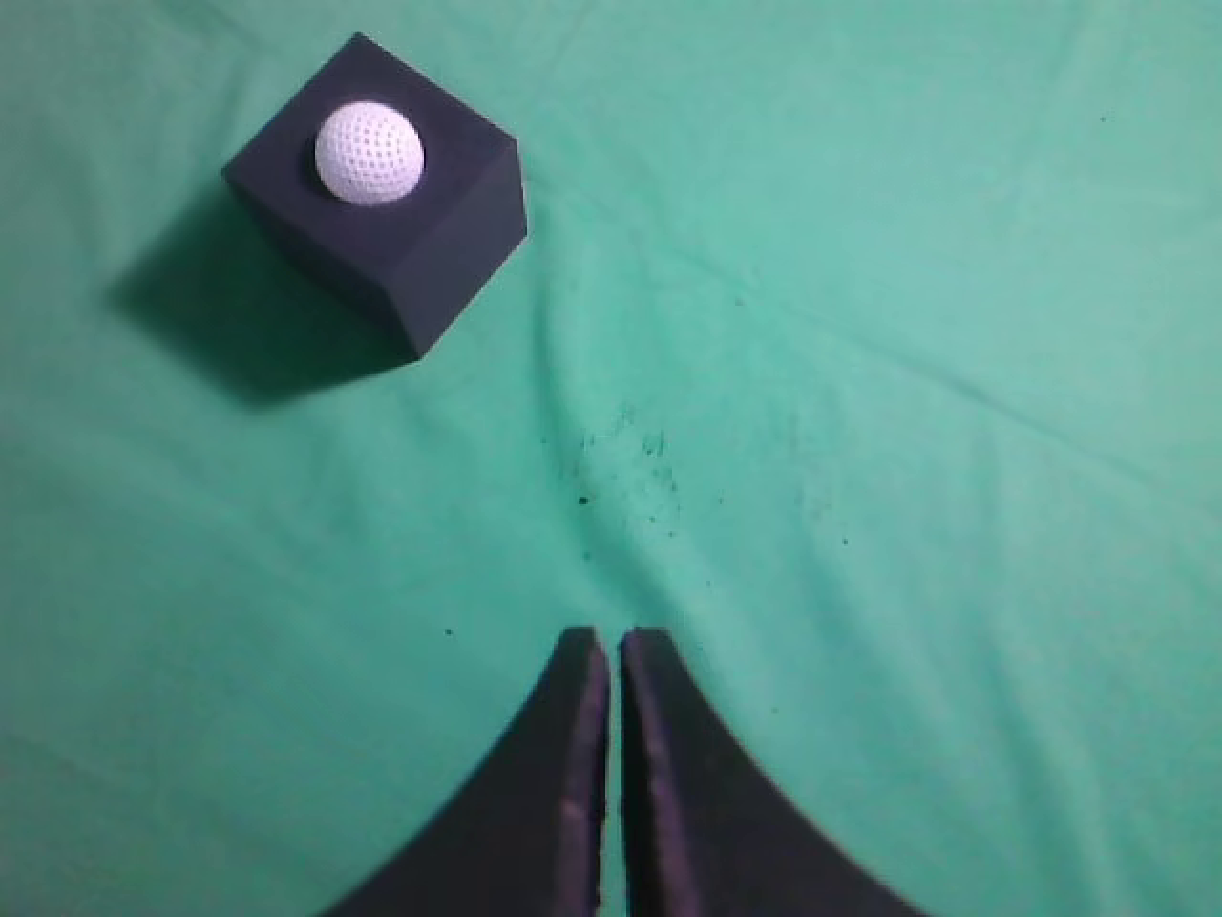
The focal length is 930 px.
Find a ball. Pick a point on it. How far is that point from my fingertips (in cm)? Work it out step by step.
Where the fingertips would meet: pixel (606, 621), depth ≈ 12.1 cm
Ball: pixel (365, 151), depth ≈ 34.5 cm
Ahead = object depth - fingertip depth = 34.5 - 12.1 = 22.4 cm
Right of the fingertips ≈ -9.0 cm
Down from the fingertips ≈ -12.5 cm
Distance = √(ahead² + right² + down²) = √(22.4² + (-9.0)² + (-12.5)²) = 27.2 cm
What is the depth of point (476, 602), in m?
0.395
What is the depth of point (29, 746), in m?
0.375
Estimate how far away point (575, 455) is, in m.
0.412
